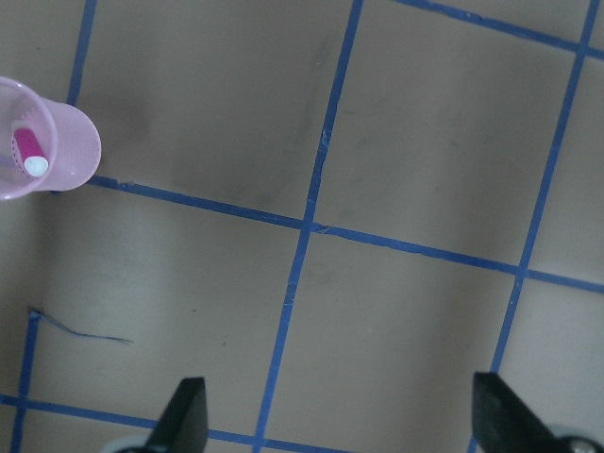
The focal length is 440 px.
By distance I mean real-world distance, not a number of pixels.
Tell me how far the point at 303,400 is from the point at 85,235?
0.929 ft

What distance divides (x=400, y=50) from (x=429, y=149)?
10.3 cm

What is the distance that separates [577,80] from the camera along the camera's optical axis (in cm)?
45.3

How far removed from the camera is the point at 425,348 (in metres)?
0.477

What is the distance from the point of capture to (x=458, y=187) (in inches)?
18.01

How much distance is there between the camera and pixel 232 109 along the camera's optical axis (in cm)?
43.1

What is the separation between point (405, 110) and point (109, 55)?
29.3cm

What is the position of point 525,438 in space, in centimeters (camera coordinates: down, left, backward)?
(5.3, -5.5, -10.9)

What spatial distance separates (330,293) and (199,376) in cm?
16.3

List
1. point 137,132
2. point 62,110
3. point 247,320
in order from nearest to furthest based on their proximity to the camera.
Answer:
point 62,110 → point 137,132 → point 247,320

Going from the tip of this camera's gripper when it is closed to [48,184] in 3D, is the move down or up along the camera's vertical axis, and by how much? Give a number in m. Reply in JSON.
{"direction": "up", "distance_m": 0.092}

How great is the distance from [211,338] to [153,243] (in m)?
0.115

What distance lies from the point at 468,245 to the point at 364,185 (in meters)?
0.130

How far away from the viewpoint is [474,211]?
462 mm

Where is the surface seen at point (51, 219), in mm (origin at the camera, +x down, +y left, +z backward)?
(-7, 248, -430)

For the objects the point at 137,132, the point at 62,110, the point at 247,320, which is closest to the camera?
the point at 62,110

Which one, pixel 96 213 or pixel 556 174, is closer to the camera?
pixel 96 213

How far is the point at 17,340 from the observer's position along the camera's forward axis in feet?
1.450

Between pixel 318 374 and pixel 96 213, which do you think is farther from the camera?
pixel 318 374

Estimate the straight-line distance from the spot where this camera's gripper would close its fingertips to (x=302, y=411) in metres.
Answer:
0.346

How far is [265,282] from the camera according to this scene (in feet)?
1.491

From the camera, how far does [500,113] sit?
0.452 meters

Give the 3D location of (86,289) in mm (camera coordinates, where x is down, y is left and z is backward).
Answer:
(63, 219, -441)

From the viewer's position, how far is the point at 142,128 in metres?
0.427

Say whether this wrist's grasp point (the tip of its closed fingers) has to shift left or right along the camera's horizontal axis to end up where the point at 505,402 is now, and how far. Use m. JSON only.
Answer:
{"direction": "right", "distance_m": 0.044}

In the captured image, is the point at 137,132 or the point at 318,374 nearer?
the point at 137,132

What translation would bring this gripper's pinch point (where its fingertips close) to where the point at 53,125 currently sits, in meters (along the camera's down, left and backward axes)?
(-0.134, 0.200, -0.168)
